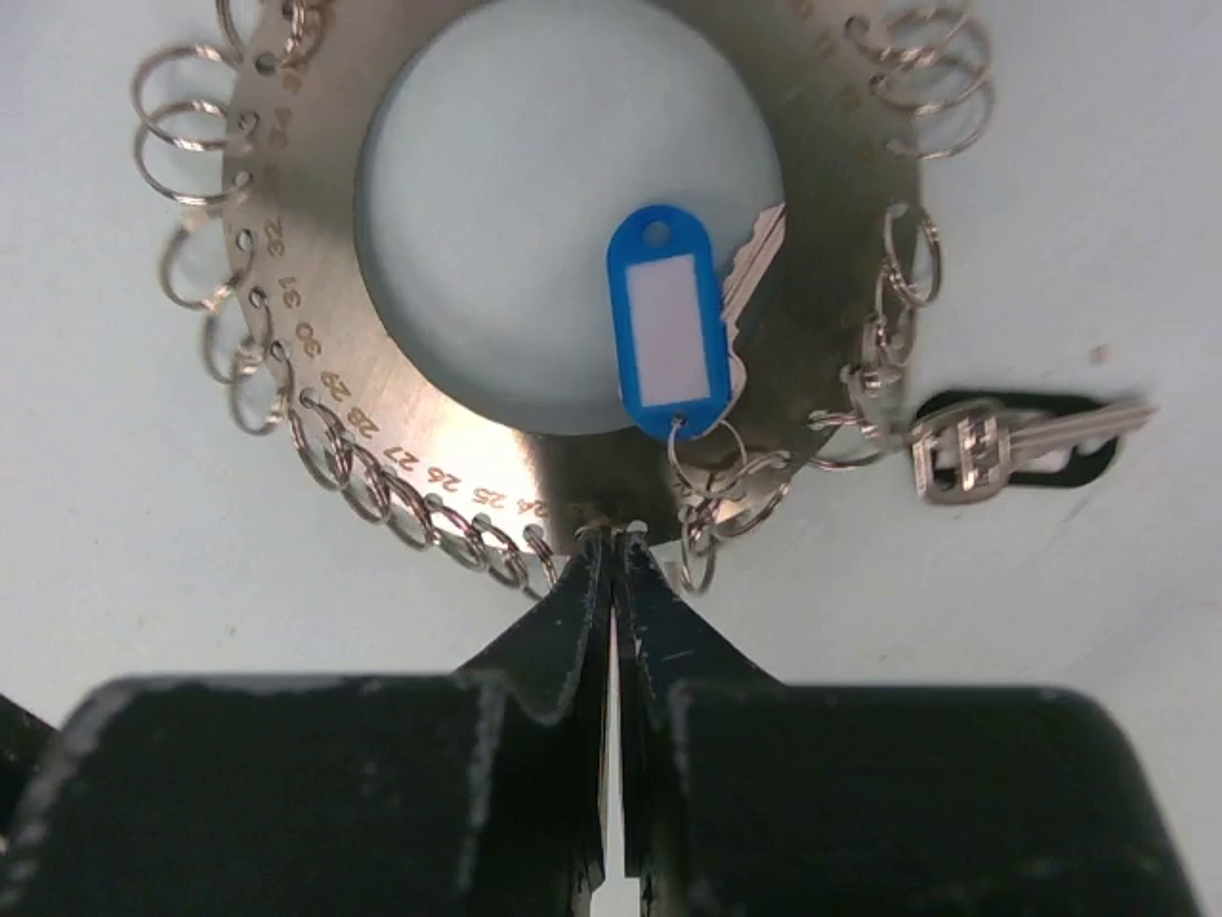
The true width of the blue key tag at column 673, row 344 is 2 cm.
Tip to tip, the blue key tag at column 673, row 344 measures about 5 cm.
The camera depth at the blue key tag at column 673, row 344 is 16 cm.
